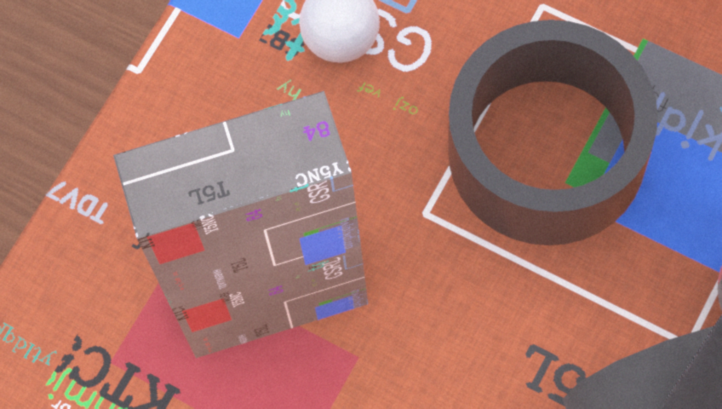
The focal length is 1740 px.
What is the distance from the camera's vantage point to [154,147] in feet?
2.223

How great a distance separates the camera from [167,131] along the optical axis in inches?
34.29

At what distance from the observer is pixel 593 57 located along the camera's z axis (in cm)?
83.1

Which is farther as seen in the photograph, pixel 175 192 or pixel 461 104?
pixel 461 104

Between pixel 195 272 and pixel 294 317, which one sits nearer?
pixel 195 272

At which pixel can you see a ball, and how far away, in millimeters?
(339, 28), 847 millimeters

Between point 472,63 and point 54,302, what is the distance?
232 millimetres

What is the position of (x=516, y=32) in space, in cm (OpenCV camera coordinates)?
(7.4, -8.2, 82.9)

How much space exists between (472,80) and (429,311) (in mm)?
112

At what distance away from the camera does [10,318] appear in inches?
33.10

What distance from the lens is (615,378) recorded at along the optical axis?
2.216ft

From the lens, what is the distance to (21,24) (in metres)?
1.938

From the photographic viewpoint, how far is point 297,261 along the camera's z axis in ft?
2.448

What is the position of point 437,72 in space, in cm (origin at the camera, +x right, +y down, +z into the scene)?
(3.8, -6.7, 87.6)

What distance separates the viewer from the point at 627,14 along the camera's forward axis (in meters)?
0.883

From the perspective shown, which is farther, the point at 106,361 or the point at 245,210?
the point at 106,361

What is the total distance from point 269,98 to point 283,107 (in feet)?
0.640

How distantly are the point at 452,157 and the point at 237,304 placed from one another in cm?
13.3
